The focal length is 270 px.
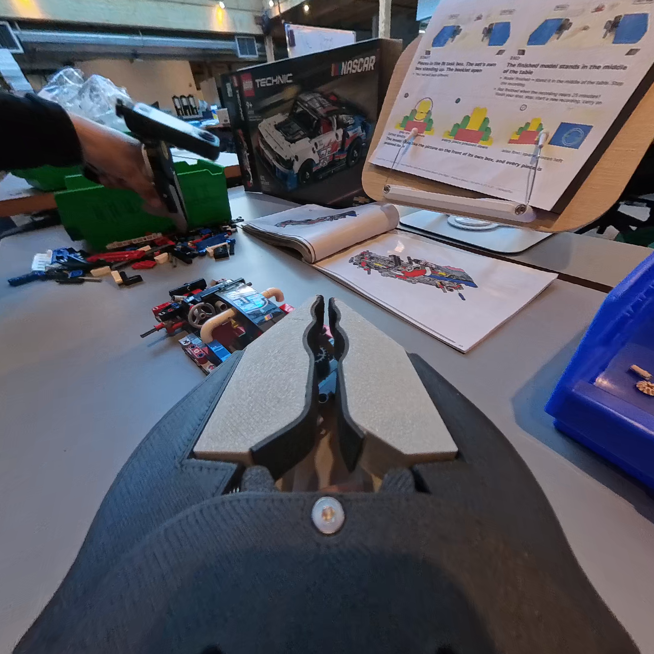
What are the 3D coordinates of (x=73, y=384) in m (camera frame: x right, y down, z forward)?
(-0.232, 0.052, 0.250)

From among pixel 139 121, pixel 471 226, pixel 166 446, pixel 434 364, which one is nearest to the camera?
pixel 166 446

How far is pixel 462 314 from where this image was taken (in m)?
0.292

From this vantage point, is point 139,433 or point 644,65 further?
point 644,65

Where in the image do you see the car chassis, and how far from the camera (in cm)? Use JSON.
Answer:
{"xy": [219, 318], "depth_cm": 20.8}

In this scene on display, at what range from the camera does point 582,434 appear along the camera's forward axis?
0.158m

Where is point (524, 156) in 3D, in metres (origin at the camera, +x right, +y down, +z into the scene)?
(0.239, -0.206, 0.332)

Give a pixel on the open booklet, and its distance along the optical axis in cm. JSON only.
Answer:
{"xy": [407, 269], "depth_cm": 37.5}

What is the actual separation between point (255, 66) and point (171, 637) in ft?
2.731

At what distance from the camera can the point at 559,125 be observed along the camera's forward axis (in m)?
0.312

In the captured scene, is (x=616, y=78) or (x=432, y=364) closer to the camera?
(x=432, y=364)

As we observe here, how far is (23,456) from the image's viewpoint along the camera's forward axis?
7.77 inches

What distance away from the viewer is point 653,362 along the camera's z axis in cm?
22.5

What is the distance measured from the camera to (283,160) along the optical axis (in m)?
0.679

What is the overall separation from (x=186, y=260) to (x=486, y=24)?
20.62 inches

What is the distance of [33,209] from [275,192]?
56.5 cm

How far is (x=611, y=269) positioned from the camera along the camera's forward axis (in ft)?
1.146

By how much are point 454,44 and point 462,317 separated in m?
0.394

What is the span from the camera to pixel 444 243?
44.7cm
